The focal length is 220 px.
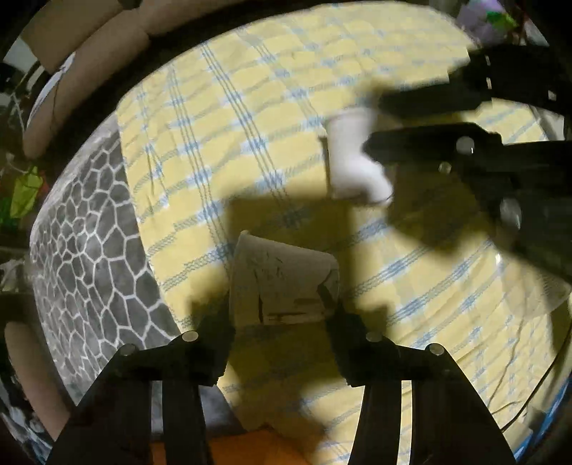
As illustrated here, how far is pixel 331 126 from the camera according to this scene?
0.101m

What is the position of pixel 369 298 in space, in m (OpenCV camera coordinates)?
(0.054, 0.038, 0.125)

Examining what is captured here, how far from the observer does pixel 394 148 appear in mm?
75

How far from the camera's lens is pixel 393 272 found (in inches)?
4.91

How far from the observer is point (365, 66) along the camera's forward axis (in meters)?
0.142

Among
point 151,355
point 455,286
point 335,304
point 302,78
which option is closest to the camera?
point 151,355

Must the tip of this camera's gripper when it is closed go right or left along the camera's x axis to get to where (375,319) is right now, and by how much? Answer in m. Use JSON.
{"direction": "right", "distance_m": 0.059}

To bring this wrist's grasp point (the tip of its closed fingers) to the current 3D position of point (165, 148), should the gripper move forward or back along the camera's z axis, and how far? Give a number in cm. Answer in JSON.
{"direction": "forward", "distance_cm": 2.3}

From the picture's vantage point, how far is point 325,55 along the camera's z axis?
0.147m

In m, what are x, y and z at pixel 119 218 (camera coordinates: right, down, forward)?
(-0.142, -0.017, 0.155)

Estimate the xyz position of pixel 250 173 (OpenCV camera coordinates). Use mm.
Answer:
(-21, -43, 142)

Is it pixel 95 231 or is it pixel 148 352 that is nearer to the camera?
pixel 148 352

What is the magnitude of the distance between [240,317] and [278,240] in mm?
60

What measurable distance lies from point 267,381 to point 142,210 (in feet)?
0.517

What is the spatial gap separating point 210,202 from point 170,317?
0.290 ft

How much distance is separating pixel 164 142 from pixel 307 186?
0.126 m

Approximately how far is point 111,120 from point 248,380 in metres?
0.300

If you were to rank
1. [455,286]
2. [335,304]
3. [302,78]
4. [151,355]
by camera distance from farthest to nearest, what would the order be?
1. [302,78]
2. [455,286]
3. [335,304]
4. [151,355]

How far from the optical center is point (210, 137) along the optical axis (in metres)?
0.149

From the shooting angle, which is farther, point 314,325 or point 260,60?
point 260,60

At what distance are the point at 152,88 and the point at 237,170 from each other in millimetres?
163

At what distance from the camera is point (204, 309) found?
13.5 cm

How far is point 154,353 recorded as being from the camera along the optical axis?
64mm

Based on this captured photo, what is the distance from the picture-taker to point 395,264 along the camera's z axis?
12.5 centimetres

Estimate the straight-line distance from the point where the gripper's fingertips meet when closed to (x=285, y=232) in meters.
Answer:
0.038

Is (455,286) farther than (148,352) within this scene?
Yes

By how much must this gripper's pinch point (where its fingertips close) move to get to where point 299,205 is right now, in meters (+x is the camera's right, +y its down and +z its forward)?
(0.011, -0.055, 0.006)
